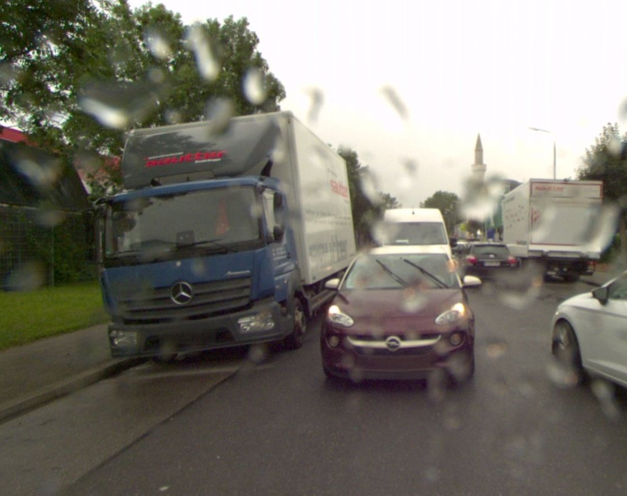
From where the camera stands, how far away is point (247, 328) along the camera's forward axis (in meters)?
7.03

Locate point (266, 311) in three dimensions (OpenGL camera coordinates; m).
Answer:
(-0.51, -0.80, -7.13)

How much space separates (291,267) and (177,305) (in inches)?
72.6

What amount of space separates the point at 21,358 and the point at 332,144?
34155mm

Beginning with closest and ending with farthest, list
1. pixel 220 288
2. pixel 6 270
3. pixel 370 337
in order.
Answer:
pixel 370 337
pixel 220 288
pixel 6 270

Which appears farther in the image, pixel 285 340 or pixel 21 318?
pixel 21 318

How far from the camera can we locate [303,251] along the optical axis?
8.63 metres

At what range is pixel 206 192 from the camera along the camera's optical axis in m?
8.44

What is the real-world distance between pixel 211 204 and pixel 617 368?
612 cm

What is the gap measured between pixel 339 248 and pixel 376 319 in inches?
247

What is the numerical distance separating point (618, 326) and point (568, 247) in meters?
14.8

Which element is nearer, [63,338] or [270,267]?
[270,267]

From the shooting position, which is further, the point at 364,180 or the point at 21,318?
the point at 364,180

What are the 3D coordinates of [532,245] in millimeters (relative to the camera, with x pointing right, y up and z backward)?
(7772, 99, -18025)

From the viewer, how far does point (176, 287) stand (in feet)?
23.4

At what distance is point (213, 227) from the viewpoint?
864 cm

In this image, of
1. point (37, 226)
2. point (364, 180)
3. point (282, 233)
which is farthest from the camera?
point (364, 180)

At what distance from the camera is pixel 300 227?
862cm

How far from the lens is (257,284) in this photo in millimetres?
7000

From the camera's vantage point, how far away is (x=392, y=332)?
549cm

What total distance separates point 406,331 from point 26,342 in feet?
25.0

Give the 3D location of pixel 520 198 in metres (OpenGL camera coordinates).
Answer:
(8.13, 1.90, -20.03)

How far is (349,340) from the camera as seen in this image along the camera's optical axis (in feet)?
18.5
